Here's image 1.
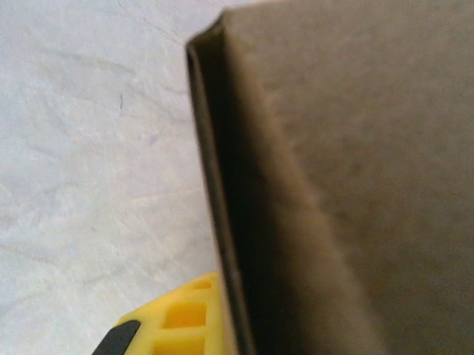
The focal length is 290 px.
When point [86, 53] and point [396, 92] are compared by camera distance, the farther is point [86, 53].
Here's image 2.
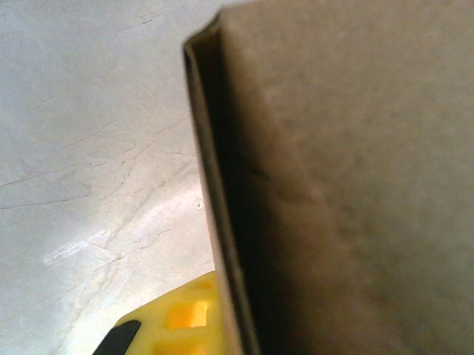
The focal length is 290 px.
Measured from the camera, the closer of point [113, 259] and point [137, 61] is point [137, 61].
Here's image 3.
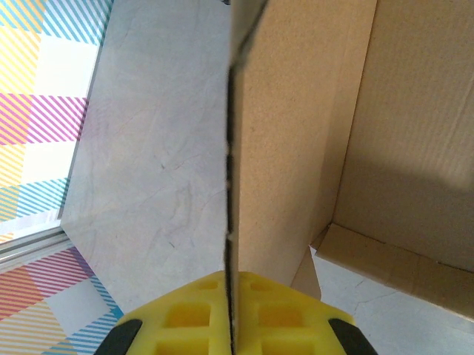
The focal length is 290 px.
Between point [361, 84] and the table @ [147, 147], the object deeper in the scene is the table @ [147, 147].
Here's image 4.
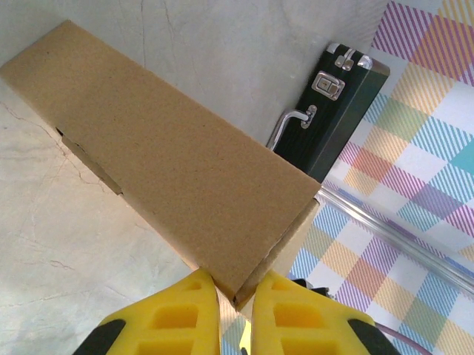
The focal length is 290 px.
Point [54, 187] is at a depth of 18.3 cm.
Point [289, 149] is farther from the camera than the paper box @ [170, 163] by 35.3 cm.
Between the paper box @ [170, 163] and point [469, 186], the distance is 75.9 cm.
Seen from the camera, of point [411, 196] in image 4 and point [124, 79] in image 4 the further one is point [411, 196] in image 4.
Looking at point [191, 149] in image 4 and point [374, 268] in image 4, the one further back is point [374, 268] in image 4.
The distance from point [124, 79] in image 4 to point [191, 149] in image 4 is 4.3 cm.
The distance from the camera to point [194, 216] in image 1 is 25.4 cm.
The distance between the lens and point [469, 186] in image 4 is 63.1 cm.
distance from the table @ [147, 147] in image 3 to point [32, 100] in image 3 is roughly 18.1 cm
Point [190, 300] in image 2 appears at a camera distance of 7.3 cm.
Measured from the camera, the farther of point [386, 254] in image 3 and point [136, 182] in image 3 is point [136, 182] in image 3.
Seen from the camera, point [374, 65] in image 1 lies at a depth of 16.3 cm.
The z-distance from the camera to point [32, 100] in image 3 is 41.4 cm.
